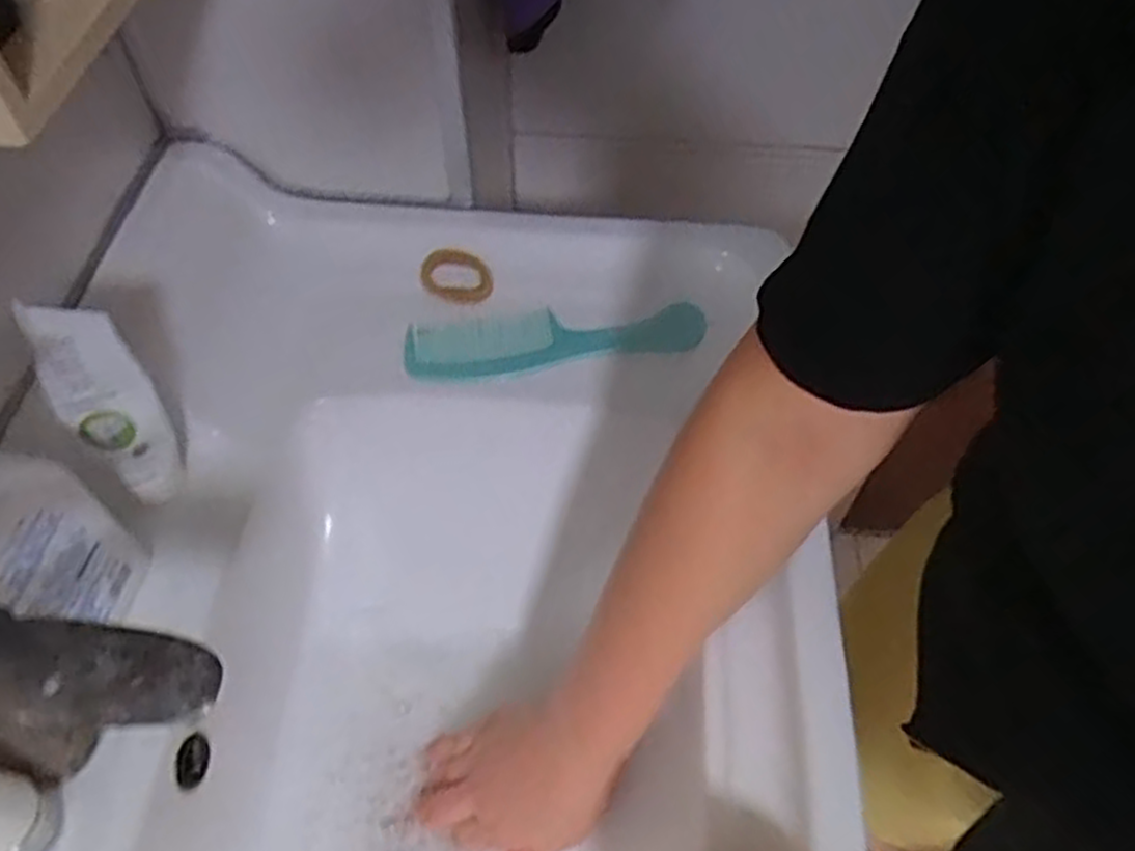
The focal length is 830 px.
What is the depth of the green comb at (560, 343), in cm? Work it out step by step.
Endpoints: (403, 357), (706, 319)
True span ≈ 22.5 cm
Span in pixels = √((706 - 403)² + (357 - 319)²) = 305 px
Depth = focal length · true span / span in pixels = 830 · 22.5 / 305 = 61.2 cm
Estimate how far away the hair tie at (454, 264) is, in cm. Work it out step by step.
Endpoints: (419, 277), (493, 277)
True span ≈ 5.6 cm
Span in pixels = 493 - 419 = 74 px
Depth = focal length · true span / span in pixels = 830 · 5.6 / 74 = 62.8 cm
